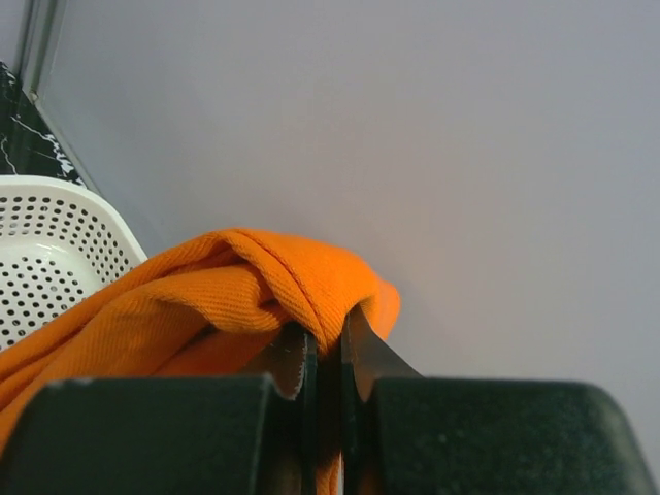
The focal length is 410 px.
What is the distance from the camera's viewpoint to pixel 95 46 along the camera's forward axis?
1.592 ft

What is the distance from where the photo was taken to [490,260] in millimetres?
321

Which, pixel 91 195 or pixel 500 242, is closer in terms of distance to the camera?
pixel 500 242

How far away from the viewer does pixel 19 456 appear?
3.0 cm

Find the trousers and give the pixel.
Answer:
[207,309]

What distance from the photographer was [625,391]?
29.7 cm

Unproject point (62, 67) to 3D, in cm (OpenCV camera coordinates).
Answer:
(-36.1, -24.5, 53.1)

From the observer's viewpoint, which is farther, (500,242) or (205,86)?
(205,86)

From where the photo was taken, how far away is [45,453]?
0.030 meters

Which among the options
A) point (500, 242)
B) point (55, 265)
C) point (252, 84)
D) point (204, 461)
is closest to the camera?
point (204, 461)

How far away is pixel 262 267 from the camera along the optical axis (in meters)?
0.108

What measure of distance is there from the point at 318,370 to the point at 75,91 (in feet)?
2.000

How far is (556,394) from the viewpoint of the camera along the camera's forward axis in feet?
0.107

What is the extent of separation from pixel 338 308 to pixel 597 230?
0.822 feet

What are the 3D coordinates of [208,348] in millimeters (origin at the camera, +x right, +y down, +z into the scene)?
(-40, 31, 129)

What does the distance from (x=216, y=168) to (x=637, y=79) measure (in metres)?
0.374

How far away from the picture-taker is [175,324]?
122mm

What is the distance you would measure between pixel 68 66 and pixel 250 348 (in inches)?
22.83
